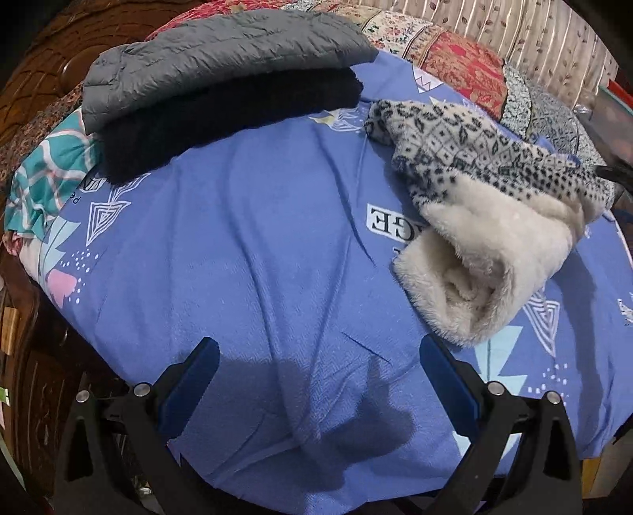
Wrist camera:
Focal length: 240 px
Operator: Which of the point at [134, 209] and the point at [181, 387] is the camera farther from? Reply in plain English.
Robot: Looking at the point at [134, 209] and the point at [181, 387], the one further back is the point at [134, 209].
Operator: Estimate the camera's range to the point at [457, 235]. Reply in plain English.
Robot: The estimated depth of the point at [457, 235] from the camera is 156 mm.
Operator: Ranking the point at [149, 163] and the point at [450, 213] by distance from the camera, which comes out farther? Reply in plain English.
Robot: Between the point at [149, 163] and the point at [450, 213], the one lying at greater depth is the point at [149, 163].
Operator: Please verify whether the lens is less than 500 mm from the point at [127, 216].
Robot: yes
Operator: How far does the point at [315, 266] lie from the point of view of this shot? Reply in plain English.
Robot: The point at [315, 266] sits 193 mm from the camera.
